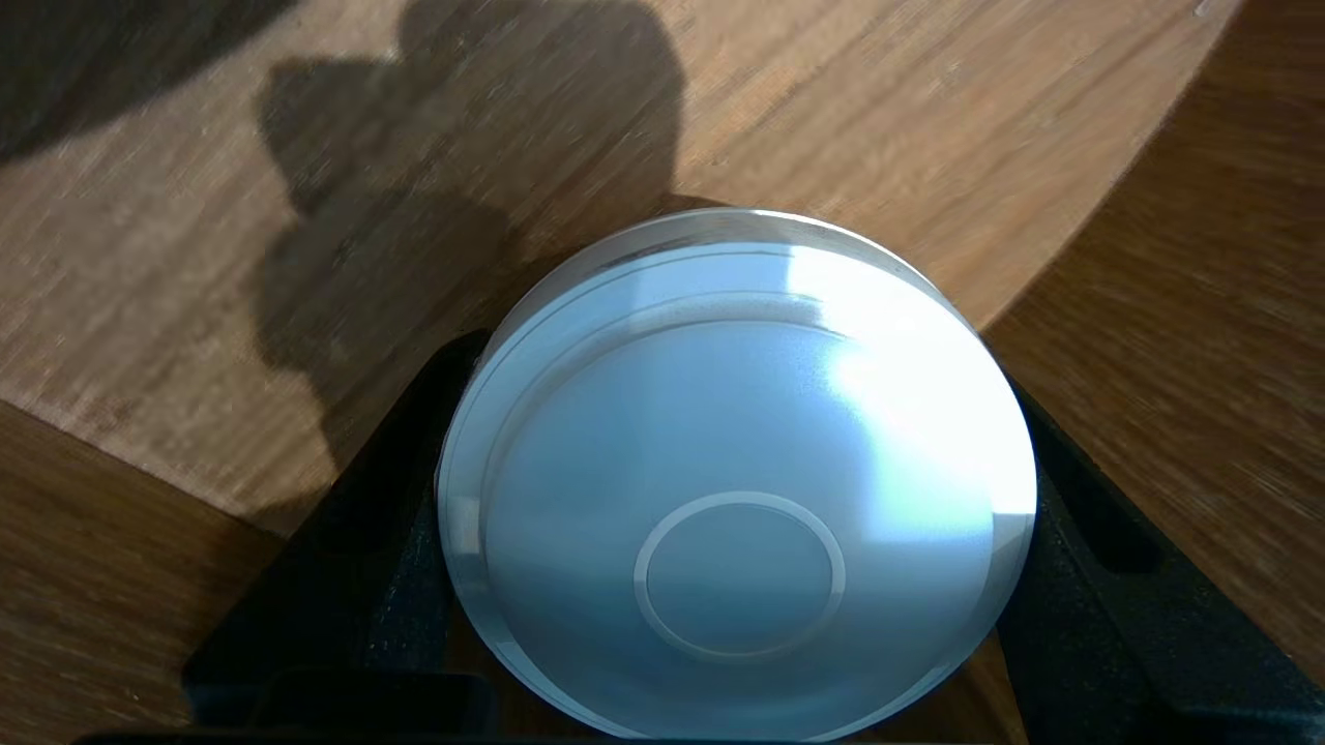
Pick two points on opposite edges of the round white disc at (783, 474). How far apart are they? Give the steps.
Physical size ≈ 7.4 cm
Opposite edges: (437, 470), (1037, 478)
Size in pixels = sqrt((1037 - 437)^2 + (478 - 470)^2) = 600 px
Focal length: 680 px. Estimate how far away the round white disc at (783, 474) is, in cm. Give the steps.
Depth = focal length * physical size / size in pixels = 680 * 7.4 / 600 = 8.4 cm
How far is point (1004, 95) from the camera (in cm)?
13.7
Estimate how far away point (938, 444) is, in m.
0.079
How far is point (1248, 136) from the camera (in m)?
0.131
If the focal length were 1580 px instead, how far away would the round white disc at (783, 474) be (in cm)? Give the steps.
Depth = focal length * physical size / size in pixels = 1580 * 7.4 / 600 = 19.5 cm
